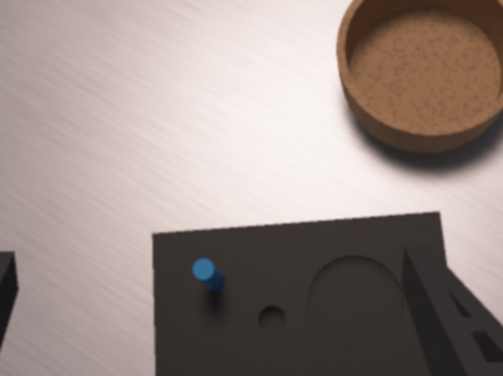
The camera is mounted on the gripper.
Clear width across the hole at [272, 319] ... 0.4 in
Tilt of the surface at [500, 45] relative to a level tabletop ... 84°
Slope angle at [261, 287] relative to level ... 0°
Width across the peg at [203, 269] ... 0.3 in
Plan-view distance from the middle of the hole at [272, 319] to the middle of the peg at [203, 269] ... 1.0 in
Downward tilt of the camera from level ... 75°
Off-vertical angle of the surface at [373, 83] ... 90°
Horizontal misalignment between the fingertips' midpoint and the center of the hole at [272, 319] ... 0.5 in
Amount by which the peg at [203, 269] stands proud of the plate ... 1.2 in
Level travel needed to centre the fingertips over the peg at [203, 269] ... 1.5 in
